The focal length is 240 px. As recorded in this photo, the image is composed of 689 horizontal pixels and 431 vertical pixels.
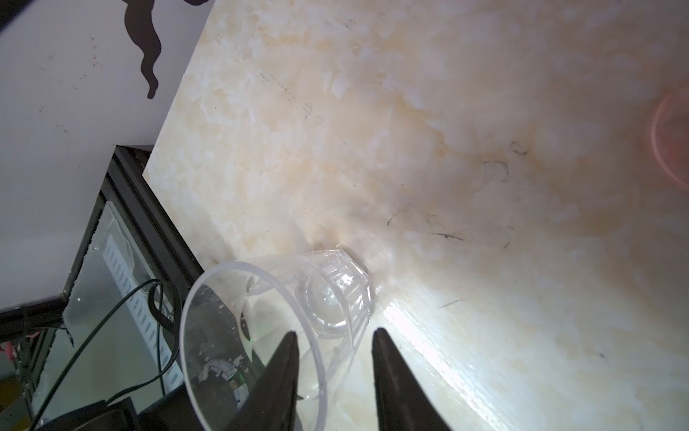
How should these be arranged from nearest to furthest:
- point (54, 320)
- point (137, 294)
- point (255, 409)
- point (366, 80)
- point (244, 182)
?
point (255, 409)
point (366, 80)
point (244, 182)
point (137, 294)
point (54, 320)

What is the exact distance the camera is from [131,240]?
30.1cm

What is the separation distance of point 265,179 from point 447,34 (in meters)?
0.164

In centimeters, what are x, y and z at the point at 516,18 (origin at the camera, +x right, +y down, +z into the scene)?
(10.1, -9.6, 13.3)

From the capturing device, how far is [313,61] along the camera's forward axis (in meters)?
0.189

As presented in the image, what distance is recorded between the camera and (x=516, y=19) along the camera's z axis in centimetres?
13.3

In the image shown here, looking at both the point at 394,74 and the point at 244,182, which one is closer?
the point at 394,74

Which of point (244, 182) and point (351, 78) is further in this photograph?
point (244, 182)

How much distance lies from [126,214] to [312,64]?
0.298m

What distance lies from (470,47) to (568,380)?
0.178m

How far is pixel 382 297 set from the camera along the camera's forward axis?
167 millimetres

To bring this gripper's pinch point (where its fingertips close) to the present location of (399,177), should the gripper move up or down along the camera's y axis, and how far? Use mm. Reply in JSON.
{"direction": "up", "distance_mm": 67}

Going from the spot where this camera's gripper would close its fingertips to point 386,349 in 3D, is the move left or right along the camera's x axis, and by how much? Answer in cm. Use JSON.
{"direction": "right", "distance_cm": 1.8}

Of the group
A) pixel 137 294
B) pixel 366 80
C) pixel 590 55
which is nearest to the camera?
pixel 590 55

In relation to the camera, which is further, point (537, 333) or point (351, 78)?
point (351, 78)

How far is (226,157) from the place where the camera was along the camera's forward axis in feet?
0.760

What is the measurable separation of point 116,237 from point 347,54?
0.354 m

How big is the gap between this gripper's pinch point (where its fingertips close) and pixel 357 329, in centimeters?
8.0

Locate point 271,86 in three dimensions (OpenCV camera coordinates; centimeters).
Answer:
(-5.4, -9.5, 20.8)

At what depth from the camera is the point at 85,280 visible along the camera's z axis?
1.163ft

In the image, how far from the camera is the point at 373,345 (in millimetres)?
95

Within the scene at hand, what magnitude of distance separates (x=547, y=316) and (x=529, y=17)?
0.151 metres

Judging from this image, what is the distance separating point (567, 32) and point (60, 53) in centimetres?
41.1

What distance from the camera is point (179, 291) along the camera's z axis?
26.0 cm

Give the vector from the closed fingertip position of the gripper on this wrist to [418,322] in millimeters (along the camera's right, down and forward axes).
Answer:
(55, 21, 63)

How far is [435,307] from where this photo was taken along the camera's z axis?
153 millimetres

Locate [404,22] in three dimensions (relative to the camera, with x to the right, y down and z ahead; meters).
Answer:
(0.046, -0.113, 0.160)
